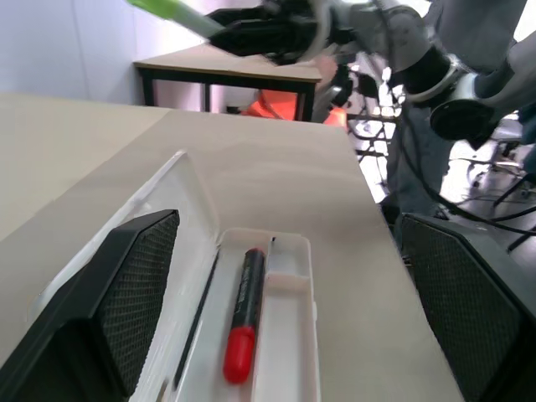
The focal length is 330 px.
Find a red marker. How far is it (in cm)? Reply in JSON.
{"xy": [240, 342], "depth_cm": 20.6}
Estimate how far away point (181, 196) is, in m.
0.256
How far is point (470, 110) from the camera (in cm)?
34.5
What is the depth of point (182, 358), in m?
0.203
